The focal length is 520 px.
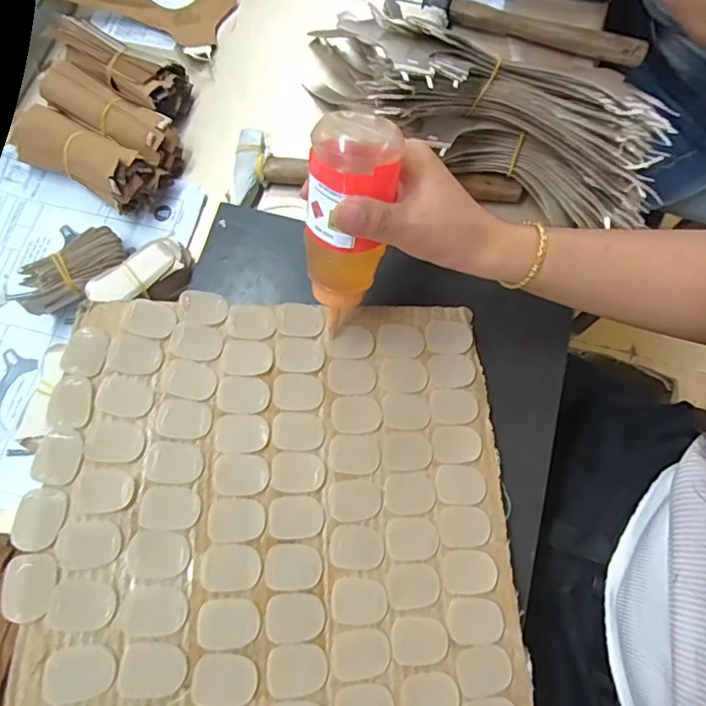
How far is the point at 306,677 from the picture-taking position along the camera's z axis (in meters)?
0.296

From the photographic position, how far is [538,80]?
44.3 cm

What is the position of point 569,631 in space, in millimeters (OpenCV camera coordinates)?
(151, 195, 361)

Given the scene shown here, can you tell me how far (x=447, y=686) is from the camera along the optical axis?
1.002 feet

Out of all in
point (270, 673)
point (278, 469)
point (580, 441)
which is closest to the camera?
point (270, 673)

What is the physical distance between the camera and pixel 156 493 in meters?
0.317

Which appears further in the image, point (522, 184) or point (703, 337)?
point (522, 184)

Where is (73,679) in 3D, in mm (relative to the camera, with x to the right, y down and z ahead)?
(-148, 172, 273)

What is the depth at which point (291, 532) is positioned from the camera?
1.059 ft

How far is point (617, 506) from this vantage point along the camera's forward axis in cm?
38.8

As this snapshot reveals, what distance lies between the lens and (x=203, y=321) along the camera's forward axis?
364 millimetres

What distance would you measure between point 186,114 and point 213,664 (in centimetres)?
46.3

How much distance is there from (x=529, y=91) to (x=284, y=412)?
33.4 centimetres

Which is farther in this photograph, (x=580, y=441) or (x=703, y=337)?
(x=580, y=441)

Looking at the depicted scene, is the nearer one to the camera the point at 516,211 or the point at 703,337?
the point at 703,337

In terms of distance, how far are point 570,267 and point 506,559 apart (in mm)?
196

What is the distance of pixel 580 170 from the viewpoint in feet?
1.396

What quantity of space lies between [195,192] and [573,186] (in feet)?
1.078

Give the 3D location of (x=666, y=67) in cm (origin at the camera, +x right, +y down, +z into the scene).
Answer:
(34.4, -31.3, 56.7)

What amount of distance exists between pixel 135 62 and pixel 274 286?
9.65 inches

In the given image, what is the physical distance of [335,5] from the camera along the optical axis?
1.732ft

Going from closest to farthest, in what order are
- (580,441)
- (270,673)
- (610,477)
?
(270,673) → (610,477) → (580,441)

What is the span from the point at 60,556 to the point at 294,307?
0.211m
